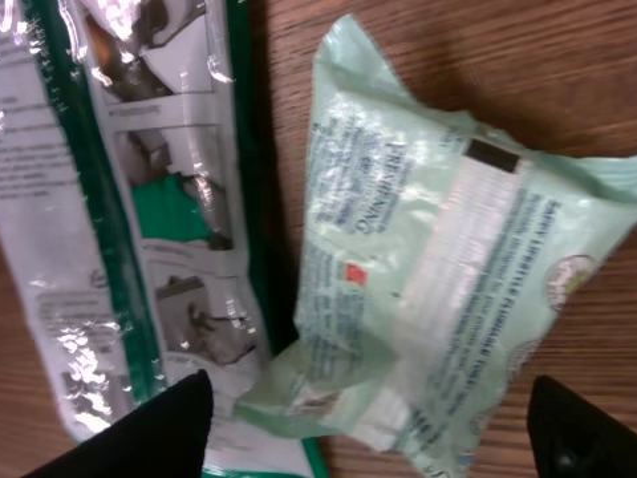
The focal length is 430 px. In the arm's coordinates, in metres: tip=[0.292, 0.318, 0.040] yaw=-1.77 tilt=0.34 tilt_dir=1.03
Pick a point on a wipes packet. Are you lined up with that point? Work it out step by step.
Wipes packet: pixel (101, 105)
Where the gripper would land: (419, 299)
Error right in the picture: about -0.108 m
Error up in the picture: about 0.060 m
Picture right, in the arm's axes = (cos(yaw), sin(yaw)) = (cos(-1.77), sin(-1.77)) = (-0.198, -0.980)
Picture up, in the arm's axes = (-sin(yaw), cos(yaw)) = (0.980, -0.198)
Move = error right * picture right + error up * picture up = -0.108 * (-0.198, -0.980) + 0.060 * (0.980, -0.198) = (0.080, 0.094) m
Goal = tip + move = (0.292, 0.318) + (0.080, 0.094) = (0.372, 0.412) m
Length of the move = sqrt(0.080^2 + 0.094^2) = 0.123 m
Lined up (within 0.02 m)? 0.123 >= 0.02, so no
